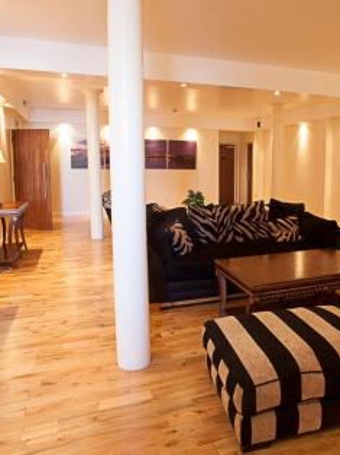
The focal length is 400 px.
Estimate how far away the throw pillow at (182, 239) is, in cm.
383.2
